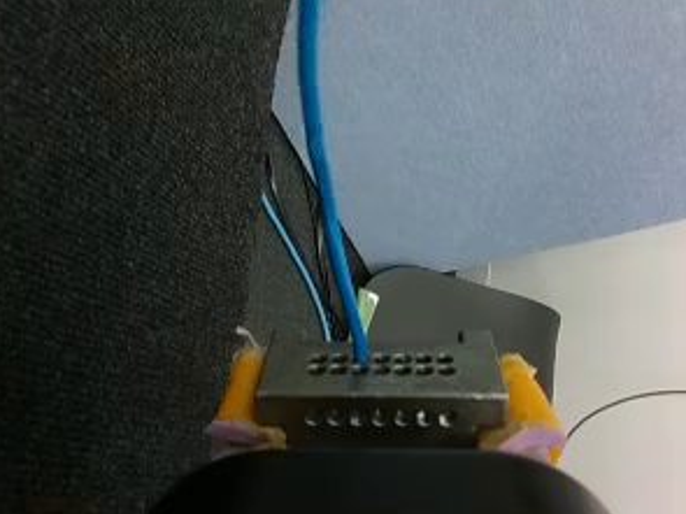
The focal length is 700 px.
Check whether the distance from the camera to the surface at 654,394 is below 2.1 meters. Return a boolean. True
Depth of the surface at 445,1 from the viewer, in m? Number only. 0.625
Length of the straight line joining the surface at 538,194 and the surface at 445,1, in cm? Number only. 23.1
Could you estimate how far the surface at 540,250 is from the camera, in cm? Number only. 79.2
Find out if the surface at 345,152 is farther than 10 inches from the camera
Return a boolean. True
